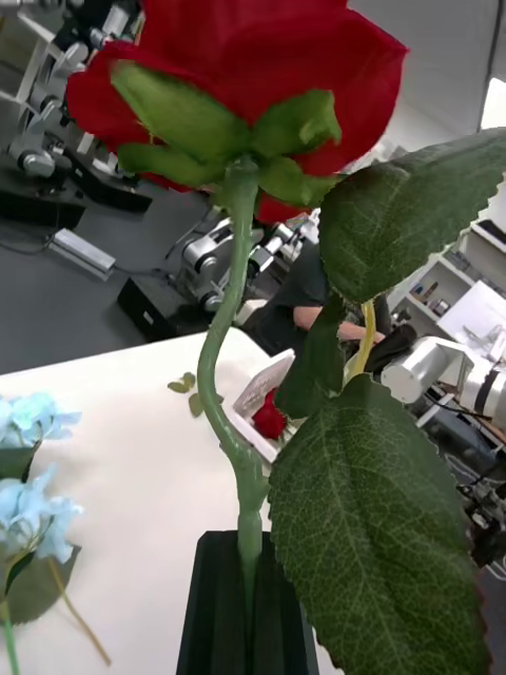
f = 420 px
Prompt: If I'm looking through this camera, how far away is the spot at [104, 348], in m?
Response: 2.1 meters

Prompt: Which has the larger distance to the camera, the spot at [435, 4] or the spot at [41, 287]?
Response: the spot at [435, 4]

Prompt: Which would the camera see as farther away: the spot at [86, 468] or the spot at [81, 341]?
Response: the spot at [81, 341]

Prompt: Could you tell me how far apart the spot at [81, 341] and the spot at [435, 4] really are, in m?
Response: 4.1 meters

